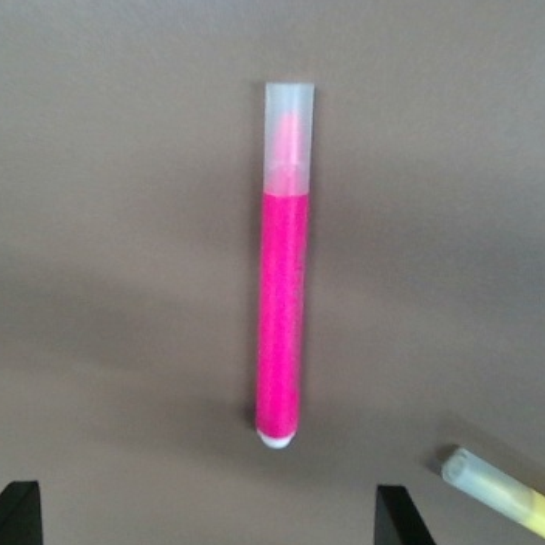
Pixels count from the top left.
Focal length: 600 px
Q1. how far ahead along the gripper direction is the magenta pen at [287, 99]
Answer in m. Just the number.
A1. 0.036

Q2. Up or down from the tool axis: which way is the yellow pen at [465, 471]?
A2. down

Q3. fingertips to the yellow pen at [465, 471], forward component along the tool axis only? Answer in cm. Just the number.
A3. 6.9

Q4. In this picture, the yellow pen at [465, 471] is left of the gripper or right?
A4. right

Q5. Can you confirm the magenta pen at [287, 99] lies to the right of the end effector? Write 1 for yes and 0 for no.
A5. 1

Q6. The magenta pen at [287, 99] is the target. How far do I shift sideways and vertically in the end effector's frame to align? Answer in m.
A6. right by 0.021, up by 0.114

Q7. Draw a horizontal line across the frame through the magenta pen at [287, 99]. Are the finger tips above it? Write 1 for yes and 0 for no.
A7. 0

